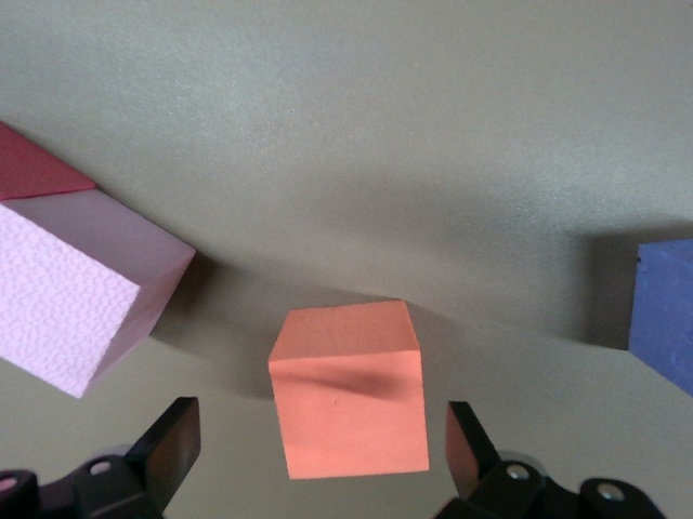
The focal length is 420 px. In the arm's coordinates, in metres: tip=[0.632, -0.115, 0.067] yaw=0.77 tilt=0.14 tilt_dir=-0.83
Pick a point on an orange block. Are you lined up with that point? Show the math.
Orange block: pixel (347, 406)
Where the gripper would land: (325, 404)
Offset right in the image ≈ 0.009 m
Offset up in the image ≈ -0.002 m
Image right, in the arm's axes = (cos(yaw), sin(yaw)) = (cos(0.77), sin(0.77)) = (0.718, 0.696)
Image up, in the arm's axes = (-sin(yaw), cos(yaw)) = (-0.696, 0.718)
Move = offset right * image right + offset up * image up = 0.009 * (0.718, 0.696) + (-0.002) * (-0.696, 0.718) = (0.008, 0.005) m
New position = tip + move = (0.632, -0.115) + (0.008, 0.005) = (0.640, -0.110) m
Length of the move = sqrt(0.008^2 + 0.005^2) = 0.009 m
Lined up (within 0.02 m)? 0.009 < 0.02, so yes
